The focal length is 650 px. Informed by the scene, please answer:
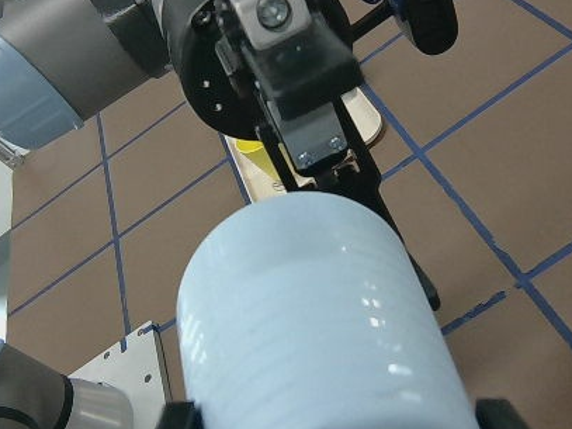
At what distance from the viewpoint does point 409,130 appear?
0.874 m

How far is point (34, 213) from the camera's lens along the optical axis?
1.309 metres

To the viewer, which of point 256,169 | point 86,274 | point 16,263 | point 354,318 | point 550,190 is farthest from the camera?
point 16,263

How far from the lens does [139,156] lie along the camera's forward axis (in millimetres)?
1211

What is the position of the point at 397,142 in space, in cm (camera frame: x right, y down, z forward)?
(14.8, -9.6, 87.1)

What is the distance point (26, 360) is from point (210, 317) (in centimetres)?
65.0

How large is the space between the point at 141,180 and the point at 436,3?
3.028 feet

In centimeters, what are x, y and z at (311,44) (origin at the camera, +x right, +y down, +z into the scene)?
(0.7, -5.0, 18.9)

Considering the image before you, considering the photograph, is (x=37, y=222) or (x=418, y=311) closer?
(x=418, y=311)

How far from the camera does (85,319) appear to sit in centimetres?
101.8

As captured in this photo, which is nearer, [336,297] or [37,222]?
[336,297]

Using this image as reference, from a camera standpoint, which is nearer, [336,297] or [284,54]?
[336,297]

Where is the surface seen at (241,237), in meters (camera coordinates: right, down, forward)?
(-0.012, 0.006, 0.174)

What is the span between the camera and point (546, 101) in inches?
30.59

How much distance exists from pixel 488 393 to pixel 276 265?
1.710 feet

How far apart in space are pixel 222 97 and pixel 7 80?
0.520ft

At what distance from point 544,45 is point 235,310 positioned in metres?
0.792

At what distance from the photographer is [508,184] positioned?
2.423ft

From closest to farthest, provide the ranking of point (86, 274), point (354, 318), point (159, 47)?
1. point (354, 318)
2. point (159, 47)
3. point (86, 274)

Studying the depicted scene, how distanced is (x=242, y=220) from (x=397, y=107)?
30.18 inches

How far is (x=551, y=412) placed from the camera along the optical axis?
1.894 ft

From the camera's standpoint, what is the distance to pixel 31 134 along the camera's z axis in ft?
1.277

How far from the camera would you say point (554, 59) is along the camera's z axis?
80.6 centimetres
